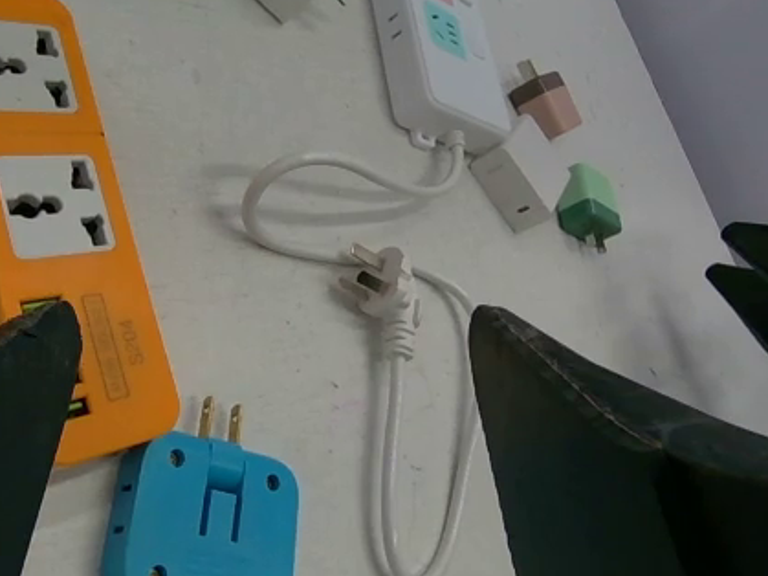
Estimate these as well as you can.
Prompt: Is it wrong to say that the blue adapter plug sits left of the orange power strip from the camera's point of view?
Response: yes

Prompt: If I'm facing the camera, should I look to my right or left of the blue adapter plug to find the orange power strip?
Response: right

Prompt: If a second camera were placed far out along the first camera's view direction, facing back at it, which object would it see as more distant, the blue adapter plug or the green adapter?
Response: the blue adapter plug

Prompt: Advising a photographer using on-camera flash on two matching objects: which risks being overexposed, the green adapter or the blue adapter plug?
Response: the blue adapter plug

